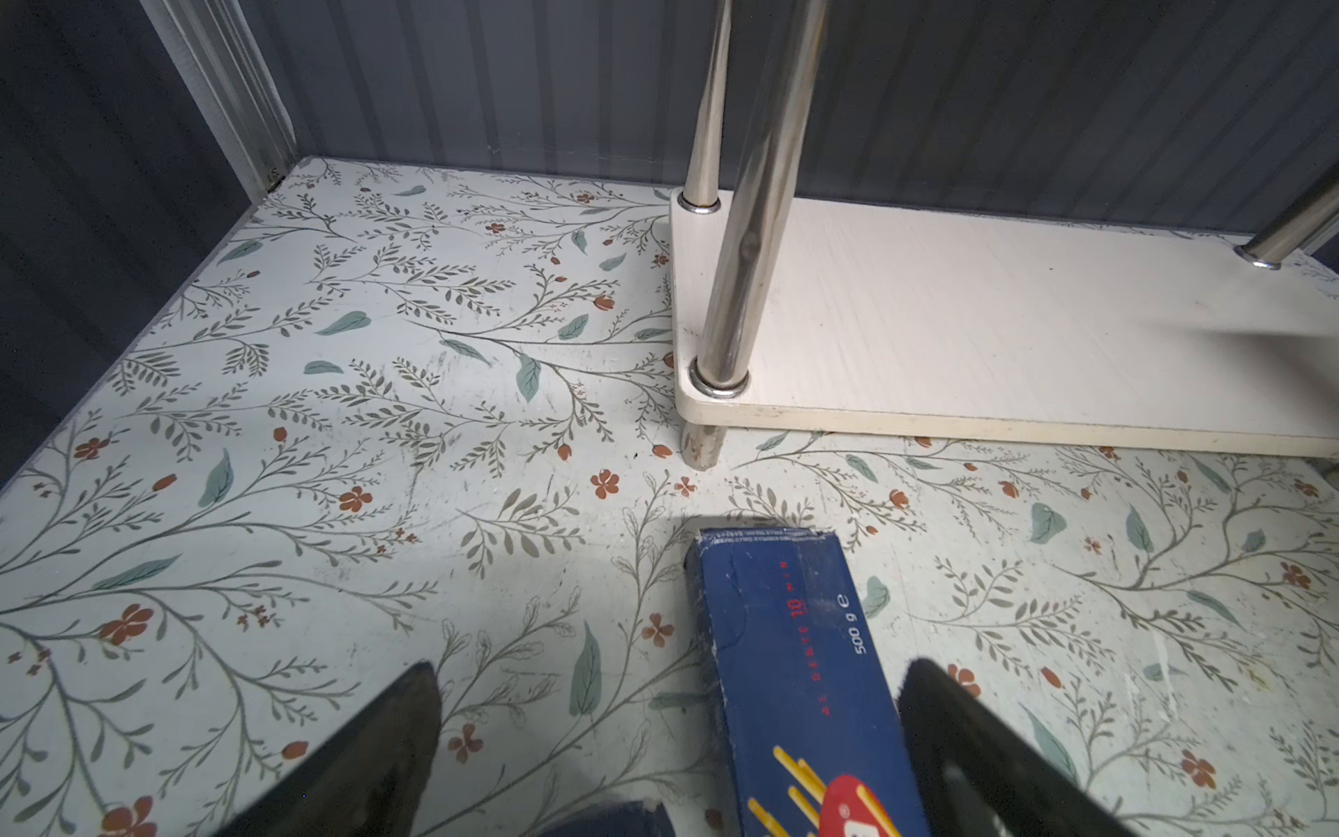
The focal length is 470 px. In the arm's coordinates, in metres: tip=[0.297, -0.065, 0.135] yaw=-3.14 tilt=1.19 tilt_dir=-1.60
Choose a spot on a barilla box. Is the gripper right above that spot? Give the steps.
Barilla box: pixel (790, 653)
Spot straight below the gripper: (637, 777)
Offset right in the picture ≈ 0.057 m
Offset up in the picture ≈ 0.033 m
Picture right, in the arm's axes = (cos(yaw), sin(yaw)) = (cos(-3.14), sin(-3.14)) = (-1.000, -0.002)
Picture up, in the arm's axes = (-sin(yaw), cos(yaw)) = (0.002, -1.000)
Move = offset right × picture right + offset up × picture up = 0.057 × (-1.000, -0.002) + 0.033 × (0.002, -1.000) = (-0.057, -0.033) m
Goal = tip + move = (0.297, -0.065) + (-0.057, -0.033) = (0.240, -0.098) m
Length of the move = √((-0.057)² + (-0.033)²) = 0.066 m
Lined up (within 0.02 m)? 0.066 ≥ 0.02, so no
